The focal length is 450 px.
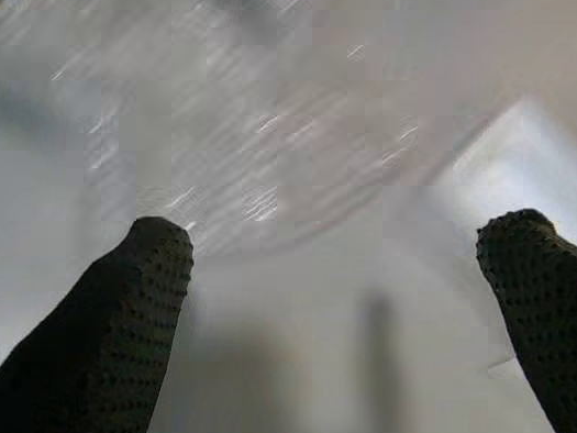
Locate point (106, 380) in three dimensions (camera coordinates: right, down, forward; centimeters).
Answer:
(-2.5, 2.3, 6.4)

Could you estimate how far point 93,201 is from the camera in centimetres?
13.9

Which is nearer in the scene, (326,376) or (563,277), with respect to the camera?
(563,277)

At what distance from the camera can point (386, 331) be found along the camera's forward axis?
0.526 ft

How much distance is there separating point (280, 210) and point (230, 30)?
79 millimetres

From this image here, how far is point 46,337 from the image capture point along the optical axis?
63 mm

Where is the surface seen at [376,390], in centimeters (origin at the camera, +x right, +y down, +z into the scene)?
(2.9, 5.8, 15.0)

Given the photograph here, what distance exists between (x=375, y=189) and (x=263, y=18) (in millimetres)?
87

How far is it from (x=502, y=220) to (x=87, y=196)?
117 millimetres

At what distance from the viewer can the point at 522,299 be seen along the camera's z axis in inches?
3.25

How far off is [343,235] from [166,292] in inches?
3.69

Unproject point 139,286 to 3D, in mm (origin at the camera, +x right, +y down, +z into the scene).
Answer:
(-24, 11, 73)

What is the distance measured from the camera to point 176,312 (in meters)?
0.09

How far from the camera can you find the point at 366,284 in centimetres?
16.4

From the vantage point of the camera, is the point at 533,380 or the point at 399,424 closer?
the point at 533,380

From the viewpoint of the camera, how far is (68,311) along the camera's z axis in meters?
0.07

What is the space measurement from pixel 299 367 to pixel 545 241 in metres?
0.09

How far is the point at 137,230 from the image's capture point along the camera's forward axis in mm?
88

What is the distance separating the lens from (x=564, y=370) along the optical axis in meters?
0.07

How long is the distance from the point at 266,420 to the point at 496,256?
0.271ft

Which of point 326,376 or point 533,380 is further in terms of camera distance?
point 326,376
